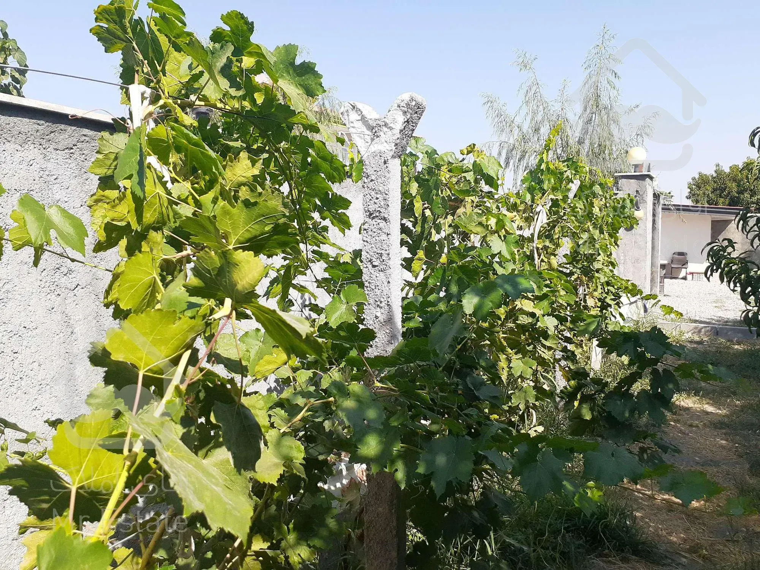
The camera depth at pixel [67, 349] is 3.37 m.
Looking through the camera, the rough concrete post @ [383, 209] is about 2.93 m away.
From the viewpoint of this photo, pixel [377, 219] is 2.94 m away.
Pixel [205, 273] appears at a camera distance of 1.60 m.
The range from the camera to pixel [384, 242] is 2.94 m.
